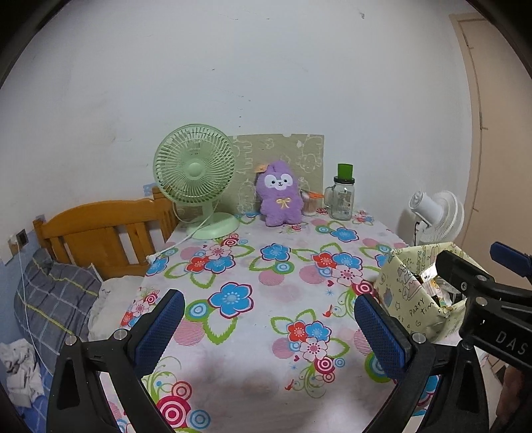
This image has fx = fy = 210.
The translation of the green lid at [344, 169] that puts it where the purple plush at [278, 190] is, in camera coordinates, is 21 centimeters left, 7 centimeters down and 3 centimeters forward.
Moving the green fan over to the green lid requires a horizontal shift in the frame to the right.
